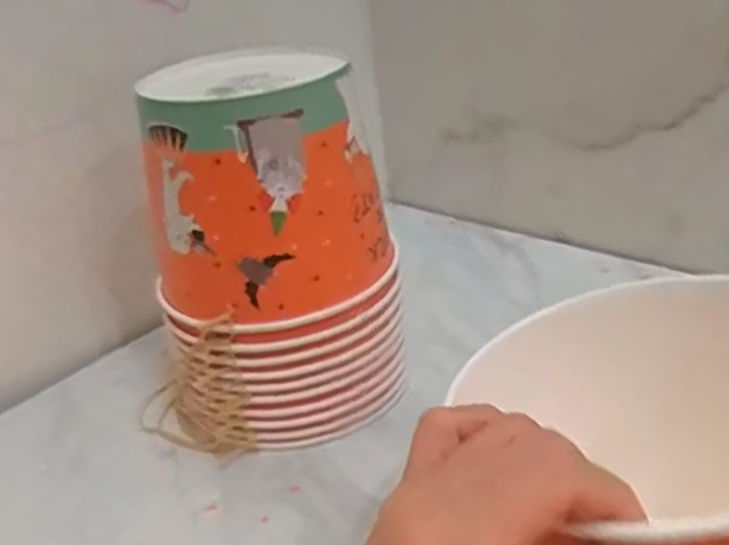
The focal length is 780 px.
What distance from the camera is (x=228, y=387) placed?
48.5 centimetres

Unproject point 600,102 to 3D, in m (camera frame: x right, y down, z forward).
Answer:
(0.262, -0.190, 0.870)

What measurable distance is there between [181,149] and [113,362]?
0.252 metres

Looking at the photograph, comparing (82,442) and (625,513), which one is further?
(82,442)

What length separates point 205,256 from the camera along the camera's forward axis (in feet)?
1.506

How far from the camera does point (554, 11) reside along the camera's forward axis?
0.835 meters

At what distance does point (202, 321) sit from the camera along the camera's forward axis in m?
0.470

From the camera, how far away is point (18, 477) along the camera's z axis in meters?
0.482

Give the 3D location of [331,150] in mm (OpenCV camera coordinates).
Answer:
(-19, -70, 448)

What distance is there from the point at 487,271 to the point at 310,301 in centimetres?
25.5

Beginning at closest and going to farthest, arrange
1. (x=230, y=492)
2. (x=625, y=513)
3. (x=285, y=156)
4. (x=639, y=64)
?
(x=625, y=513) < (x=285, y=156) < (x=230, y=492) < (x=639, y=64)

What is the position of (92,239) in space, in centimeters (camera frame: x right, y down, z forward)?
(-20.6, -2.5, 59.3)

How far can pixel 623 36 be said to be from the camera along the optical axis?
2.770 feet

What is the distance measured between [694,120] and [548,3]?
0.294 m

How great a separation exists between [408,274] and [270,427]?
209 millimetres

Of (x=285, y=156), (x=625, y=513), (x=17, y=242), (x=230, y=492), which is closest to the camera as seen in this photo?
(x=625, y=513)

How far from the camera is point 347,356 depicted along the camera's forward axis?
1.603ft

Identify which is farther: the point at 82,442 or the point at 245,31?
the point at 245,31

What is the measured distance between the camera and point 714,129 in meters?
0.592

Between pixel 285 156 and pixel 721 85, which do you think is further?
pixel 721 85

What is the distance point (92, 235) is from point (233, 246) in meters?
0.192

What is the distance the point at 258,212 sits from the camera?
439 millimetres

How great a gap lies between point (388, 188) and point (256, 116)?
17.48 inches
